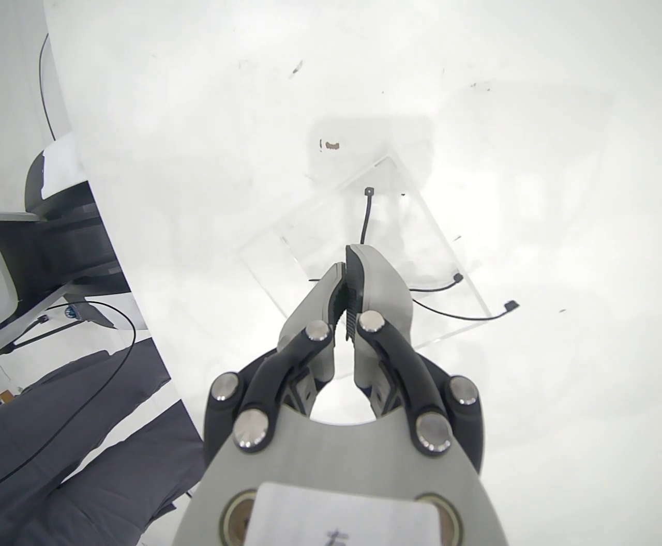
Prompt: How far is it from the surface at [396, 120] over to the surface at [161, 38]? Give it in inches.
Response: 6.1 inches.

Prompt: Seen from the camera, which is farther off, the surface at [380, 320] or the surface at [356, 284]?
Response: The surface at [356, 284].

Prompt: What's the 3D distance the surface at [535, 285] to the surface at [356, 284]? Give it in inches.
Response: 4.1 inches.

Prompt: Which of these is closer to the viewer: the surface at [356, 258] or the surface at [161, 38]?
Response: The surface at [356, 258].

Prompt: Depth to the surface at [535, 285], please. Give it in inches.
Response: 5.3 inches.

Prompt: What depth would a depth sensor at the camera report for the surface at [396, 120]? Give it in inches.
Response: 5.0 inches.

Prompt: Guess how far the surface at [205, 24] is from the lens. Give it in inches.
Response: 5.2 inches.

